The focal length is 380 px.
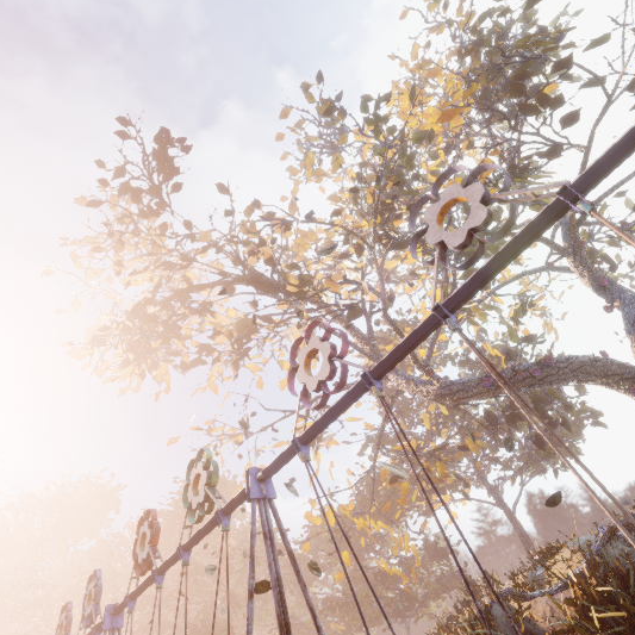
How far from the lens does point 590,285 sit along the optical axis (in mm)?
17949

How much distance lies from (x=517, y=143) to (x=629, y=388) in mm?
15898

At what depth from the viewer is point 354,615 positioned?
138 ft

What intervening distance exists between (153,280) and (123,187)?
812 cm

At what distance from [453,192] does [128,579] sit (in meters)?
70.5

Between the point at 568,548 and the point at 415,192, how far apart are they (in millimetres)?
12035

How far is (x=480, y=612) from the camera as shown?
3083mm

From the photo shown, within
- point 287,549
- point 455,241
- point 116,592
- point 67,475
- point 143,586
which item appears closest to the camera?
point 455,241

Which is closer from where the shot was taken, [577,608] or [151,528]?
[151,528]

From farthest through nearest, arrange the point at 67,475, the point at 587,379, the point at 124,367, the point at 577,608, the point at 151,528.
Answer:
the point at 67,475 > the point at 124,367 > the point at 587,379 > the point at 577,608 > the point at 151,528

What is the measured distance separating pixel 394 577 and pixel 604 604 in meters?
34.8

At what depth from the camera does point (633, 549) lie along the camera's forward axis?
10.3 meters

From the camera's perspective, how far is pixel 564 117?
1458 centimetres

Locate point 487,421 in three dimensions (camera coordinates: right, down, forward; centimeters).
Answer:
(882, 532, 2064)

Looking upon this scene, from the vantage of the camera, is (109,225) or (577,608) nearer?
(577,608)

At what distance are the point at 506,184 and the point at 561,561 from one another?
41.2 ft

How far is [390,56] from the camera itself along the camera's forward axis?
29.8 meters

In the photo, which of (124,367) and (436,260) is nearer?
(436,260)

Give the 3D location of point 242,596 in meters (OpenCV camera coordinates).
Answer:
(-9.07, 32.91, 46.67)

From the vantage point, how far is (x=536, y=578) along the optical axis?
1278 cm

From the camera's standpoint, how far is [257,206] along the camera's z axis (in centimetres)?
1702

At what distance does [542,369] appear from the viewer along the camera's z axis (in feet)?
48.4

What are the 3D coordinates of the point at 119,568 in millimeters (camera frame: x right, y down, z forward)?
(-31485, 39553, 61042)
